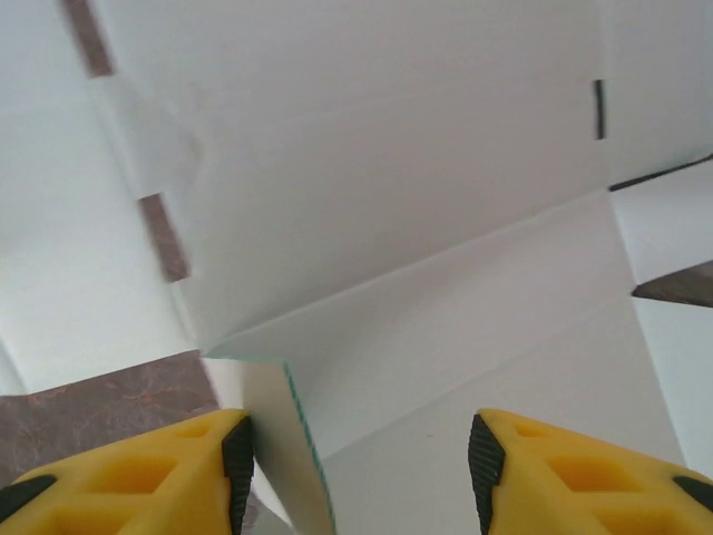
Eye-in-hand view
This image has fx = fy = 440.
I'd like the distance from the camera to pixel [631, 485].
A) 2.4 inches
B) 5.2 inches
A
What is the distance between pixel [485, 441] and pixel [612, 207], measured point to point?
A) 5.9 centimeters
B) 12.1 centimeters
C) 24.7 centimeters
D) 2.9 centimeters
B
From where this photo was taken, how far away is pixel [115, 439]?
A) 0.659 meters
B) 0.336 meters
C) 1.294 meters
B
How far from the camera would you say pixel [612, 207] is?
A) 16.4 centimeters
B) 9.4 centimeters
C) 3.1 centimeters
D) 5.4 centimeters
A
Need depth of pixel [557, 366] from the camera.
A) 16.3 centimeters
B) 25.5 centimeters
A
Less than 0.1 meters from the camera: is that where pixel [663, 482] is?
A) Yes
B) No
A
